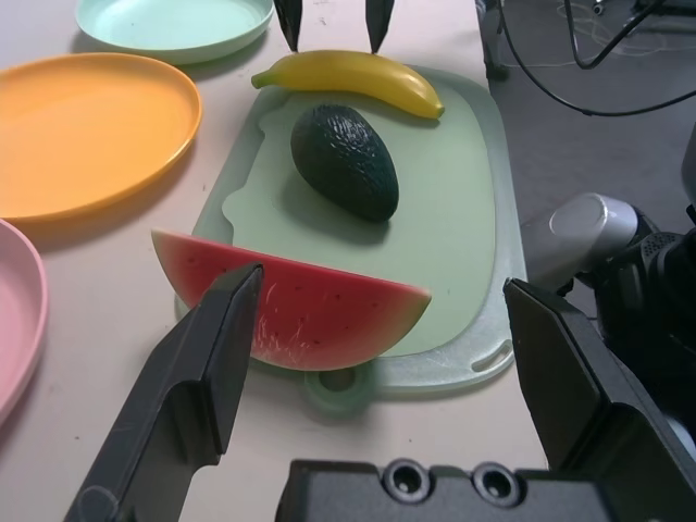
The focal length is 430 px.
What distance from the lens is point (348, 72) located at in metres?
0.372

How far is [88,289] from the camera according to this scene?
254 millimetres

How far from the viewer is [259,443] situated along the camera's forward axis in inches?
7.97

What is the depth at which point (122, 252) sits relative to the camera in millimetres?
272

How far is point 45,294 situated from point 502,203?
0.286 m

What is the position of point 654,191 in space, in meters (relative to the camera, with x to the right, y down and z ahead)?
(1.014, -0.238, 1.406)

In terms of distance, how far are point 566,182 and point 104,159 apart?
1.466 m

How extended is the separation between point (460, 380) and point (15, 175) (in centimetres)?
34.0

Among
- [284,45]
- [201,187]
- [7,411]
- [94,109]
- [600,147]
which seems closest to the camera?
[7,411]

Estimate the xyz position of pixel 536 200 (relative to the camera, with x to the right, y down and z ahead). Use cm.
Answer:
(61.8, -20.7, 139.8)

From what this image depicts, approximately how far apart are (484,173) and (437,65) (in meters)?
0.182

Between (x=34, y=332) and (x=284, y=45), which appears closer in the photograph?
(x=34, y=332)

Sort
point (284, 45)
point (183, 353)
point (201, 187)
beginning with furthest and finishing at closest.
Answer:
point (284, 45) > point (201, 187) > point (183, 353)

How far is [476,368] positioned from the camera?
22.8 centimetres

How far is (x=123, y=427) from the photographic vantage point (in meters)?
0.069

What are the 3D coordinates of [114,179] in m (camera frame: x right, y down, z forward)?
(-0.170, -0.061, 0.310)

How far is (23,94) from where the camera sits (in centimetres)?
37.0

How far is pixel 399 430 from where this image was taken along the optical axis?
0.686 feet

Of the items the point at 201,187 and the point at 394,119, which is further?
the point at 394,119

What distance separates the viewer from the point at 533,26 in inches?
82.56

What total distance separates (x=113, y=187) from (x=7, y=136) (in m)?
0.121

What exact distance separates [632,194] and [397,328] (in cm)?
154.9

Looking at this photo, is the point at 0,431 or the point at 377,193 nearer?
the point at 0,431
